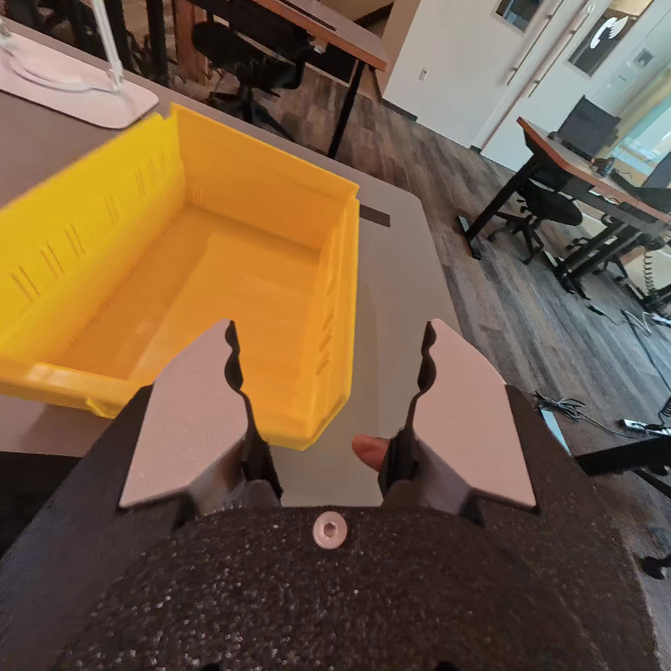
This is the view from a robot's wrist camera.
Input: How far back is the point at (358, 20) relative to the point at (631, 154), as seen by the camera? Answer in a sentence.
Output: The extra depth of the point at (358, 20) over the point at (631, 154) is 0.72 metres.
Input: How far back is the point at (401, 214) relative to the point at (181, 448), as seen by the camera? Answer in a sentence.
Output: The extra depth of the point at (401, 214) over the point at (181, 448) is 0.51 metres.
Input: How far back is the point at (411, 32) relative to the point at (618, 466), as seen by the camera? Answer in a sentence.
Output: The extra depth of the point at (411, 32) over the point at (618, 466) is 2.16 metres.
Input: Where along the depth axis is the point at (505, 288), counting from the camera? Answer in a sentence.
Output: The image puts the point at (505, 288) at a depth of 2.11 metres.
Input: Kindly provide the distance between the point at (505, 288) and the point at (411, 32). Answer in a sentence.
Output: The segment joining the point at (505, 288) and the point at (411, 32) has a length of 3.41 metres.
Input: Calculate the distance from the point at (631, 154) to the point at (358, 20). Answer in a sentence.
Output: The point at (631, 154) and the point at (358, 20) are 4.46 metres apart.
